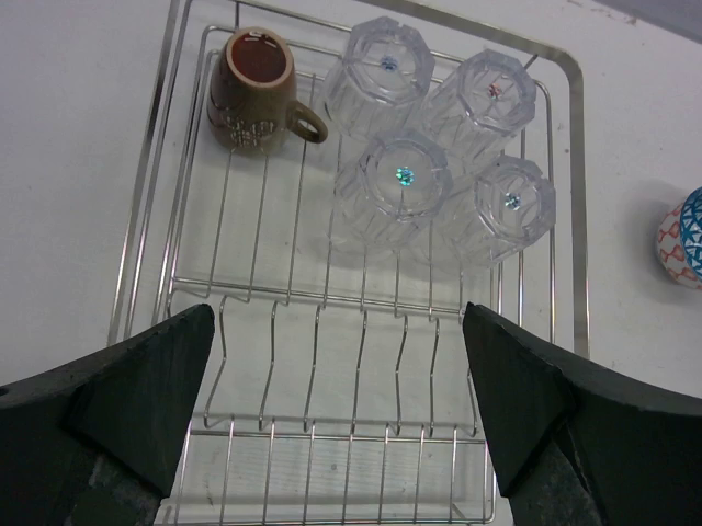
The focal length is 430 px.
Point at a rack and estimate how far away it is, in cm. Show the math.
Pixel: (337, 416)
Edges: (121, 263), (586, 263)
Size in the image = 586 - 121 = 465 px
Actual size ~ 35.6 cm
Depth = focal length * actual size / size in the image = 430 * 35.6 / 465 = 32.9 cm
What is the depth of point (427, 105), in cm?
34.8
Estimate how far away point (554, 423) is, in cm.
8.3
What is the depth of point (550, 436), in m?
0.085
